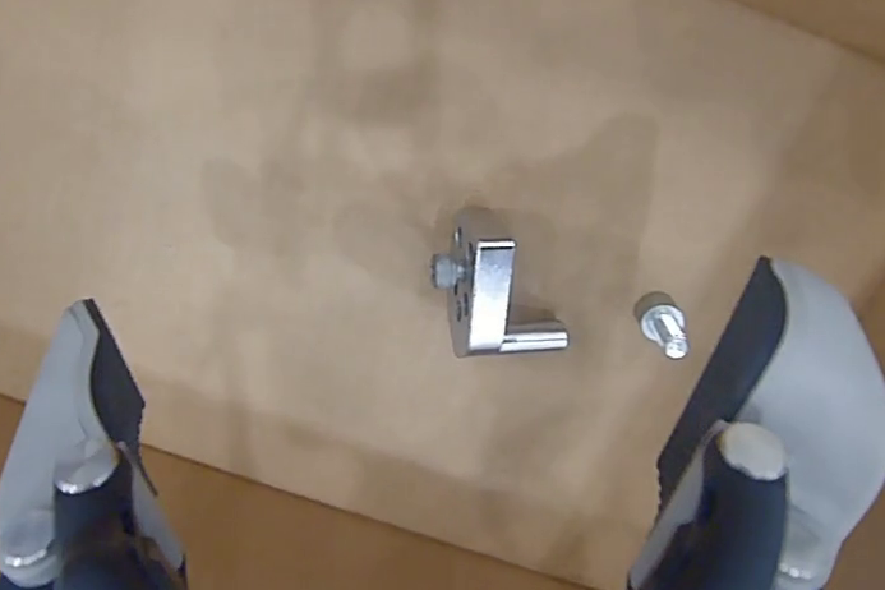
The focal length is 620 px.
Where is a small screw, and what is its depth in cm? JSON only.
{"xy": [658, 314], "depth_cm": 17.9}
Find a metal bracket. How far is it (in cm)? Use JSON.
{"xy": [475, 272], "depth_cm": 16.0}
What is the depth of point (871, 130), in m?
0.16
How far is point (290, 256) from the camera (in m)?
0.19
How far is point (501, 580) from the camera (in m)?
0.22
